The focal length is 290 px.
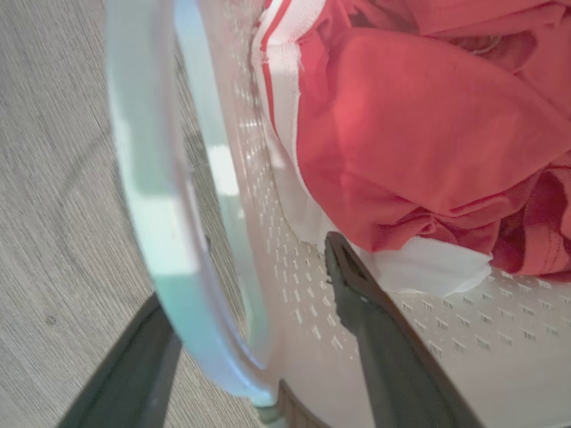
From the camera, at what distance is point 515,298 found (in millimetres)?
155

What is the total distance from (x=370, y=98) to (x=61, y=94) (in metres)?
0.213

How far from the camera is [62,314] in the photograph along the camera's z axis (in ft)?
0.838

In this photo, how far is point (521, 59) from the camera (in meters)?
0.135

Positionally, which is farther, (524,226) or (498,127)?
(524,226)

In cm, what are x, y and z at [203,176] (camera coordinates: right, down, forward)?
(-6.2, -2.8, 21.8)

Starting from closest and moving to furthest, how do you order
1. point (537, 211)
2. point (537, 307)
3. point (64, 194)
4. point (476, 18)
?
point (476, 18)
point (537, 307)
point (537, 211)
point (64, 194)

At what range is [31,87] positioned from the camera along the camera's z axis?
0.638 ft

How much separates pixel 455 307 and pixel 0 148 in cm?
32.6

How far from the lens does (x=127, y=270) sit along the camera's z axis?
0.808 feet

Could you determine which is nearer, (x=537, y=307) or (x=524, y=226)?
(x=537, y=307)

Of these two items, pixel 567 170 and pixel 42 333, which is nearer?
pixel 567 170

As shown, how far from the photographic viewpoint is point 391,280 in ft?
0.518

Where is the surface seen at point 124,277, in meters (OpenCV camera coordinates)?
(-0.140, 0.056, 0.248)

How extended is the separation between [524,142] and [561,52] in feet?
0.153

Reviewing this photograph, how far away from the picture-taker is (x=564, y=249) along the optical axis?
160 millimetres

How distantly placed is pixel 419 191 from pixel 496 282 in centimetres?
7.3

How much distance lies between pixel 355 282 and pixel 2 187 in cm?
28.2

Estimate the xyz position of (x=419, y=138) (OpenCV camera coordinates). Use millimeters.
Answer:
(65, -36, 141)

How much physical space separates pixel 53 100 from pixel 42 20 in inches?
2.08

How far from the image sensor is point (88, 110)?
202mm

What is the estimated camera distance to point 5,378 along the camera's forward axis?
0.900ft

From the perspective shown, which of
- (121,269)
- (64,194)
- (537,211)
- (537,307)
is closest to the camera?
(537,307)
